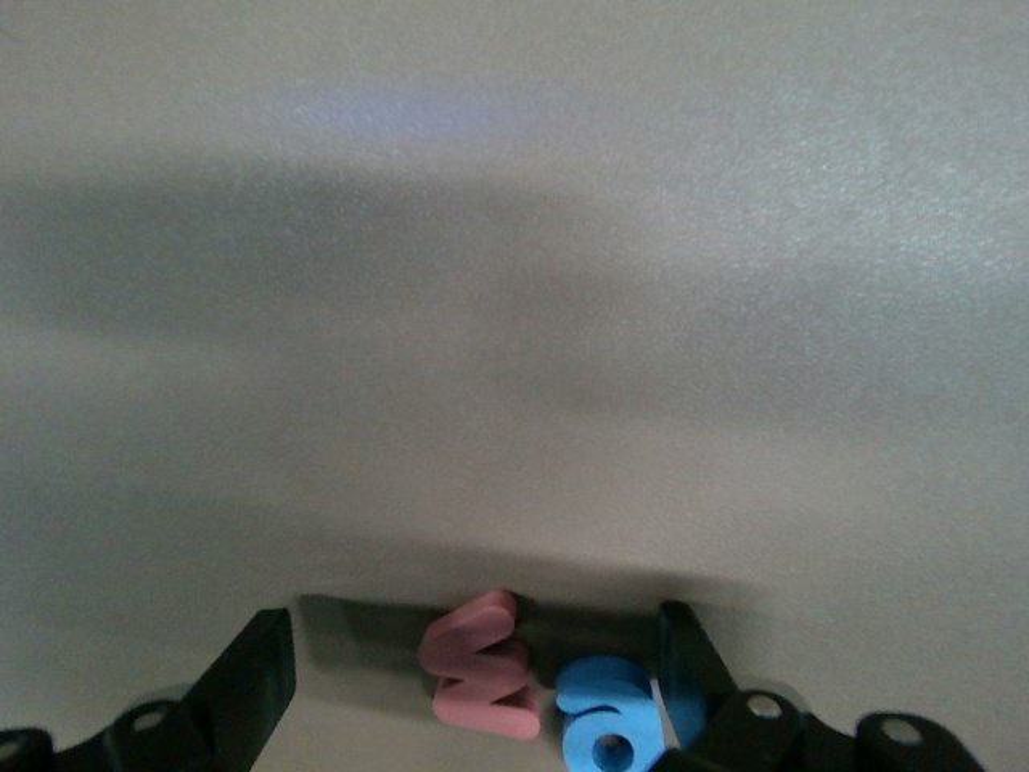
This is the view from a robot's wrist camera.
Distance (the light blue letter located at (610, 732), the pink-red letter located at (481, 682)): 1.3 in.
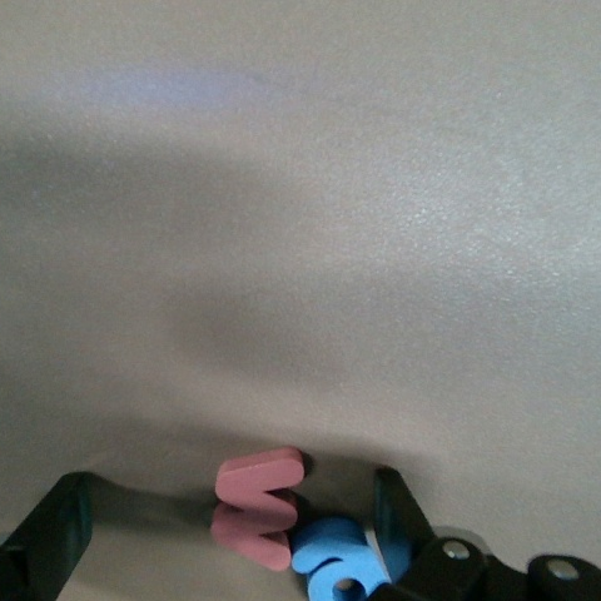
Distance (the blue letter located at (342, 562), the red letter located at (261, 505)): 1.1 in.
